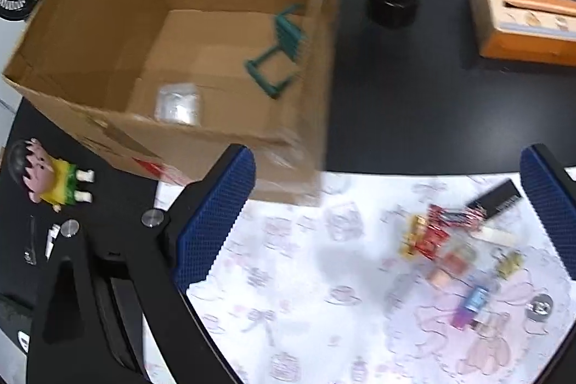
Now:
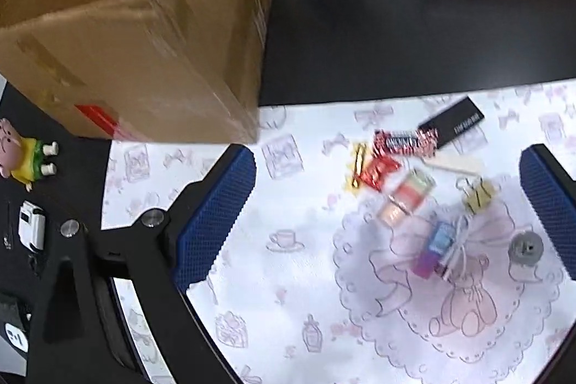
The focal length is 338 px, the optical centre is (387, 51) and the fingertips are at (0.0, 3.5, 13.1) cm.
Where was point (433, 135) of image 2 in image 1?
[479, 213]
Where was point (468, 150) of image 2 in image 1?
[505, 225]
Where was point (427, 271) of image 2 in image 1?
[462, 324]
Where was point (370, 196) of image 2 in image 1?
[422, 261]
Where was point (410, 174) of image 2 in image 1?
[457, 245]
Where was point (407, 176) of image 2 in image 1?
[454, 247]
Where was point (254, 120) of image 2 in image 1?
[317, 184]
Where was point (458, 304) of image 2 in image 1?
[482, 349]
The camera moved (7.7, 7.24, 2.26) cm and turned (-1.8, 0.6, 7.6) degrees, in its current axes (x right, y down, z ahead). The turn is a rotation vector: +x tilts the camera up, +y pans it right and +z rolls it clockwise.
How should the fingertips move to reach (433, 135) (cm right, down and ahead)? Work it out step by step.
In image 1: (479, 213)
Lens distortion: too large to triangulate
Depth: about 31.7 cm
Right of the camera: about 4.4 cm
Down from the camera: about 8.1 cm
Offset = (right, down, depth) - fingertips = (4.4, 8.1, 31.7) - (0.0, 3.5, 13.1) = (4.4, 4.6, 18.6) cm
If I closed now, would that point be between the fingertips? no
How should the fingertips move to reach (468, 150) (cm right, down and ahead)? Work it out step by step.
In image 1: (505, 225)
Lens distortion: too large to triangulate
Depth: about 32.4 cm
Right of the camera: about 8.2 cm
Down from the camera: about 10.0 cm
Offset = (right, down, depth) - fingertips = (8.2, 10.0, 32.4) - (0.0, 3.5, 13.1) = (8.2, 6.5, 19.3) cm
If I closed now, would that point be between the fingertips? no
